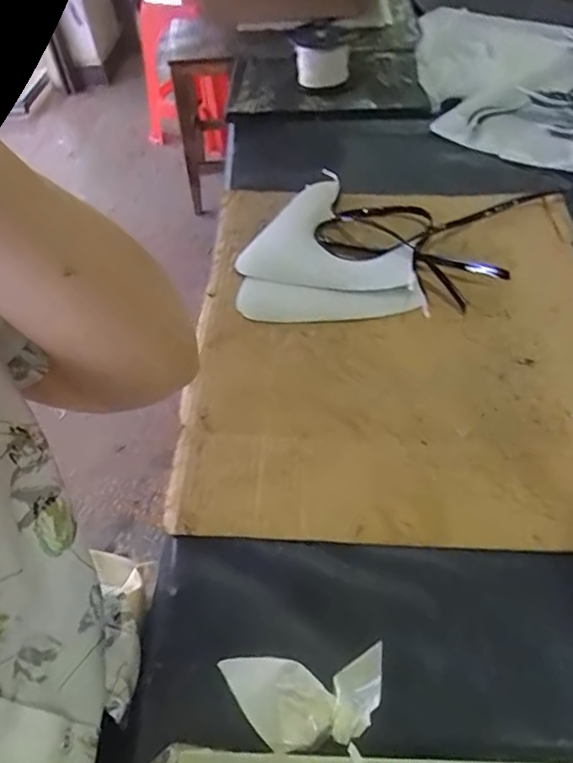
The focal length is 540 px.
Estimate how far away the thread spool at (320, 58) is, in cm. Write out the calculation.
Endpoints: (319, 27), (319, 90)
Real size: about 8.9 cm
Apparent size = 90 - 27 = 63 px
Depth = focal length * real size / apparent size = 540 * 8.9 / 63 = 76.3 cm
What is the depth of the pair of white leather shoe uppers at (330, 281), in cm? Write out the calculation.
Endpoints: (235, 301), (426, 301)
Real size: about 19.6 cm
Apparent size = 426 - 235 = 191 px
Depth = focal length * real size / apparent size = 540 * 19.6 / 191 = 55.4 cm
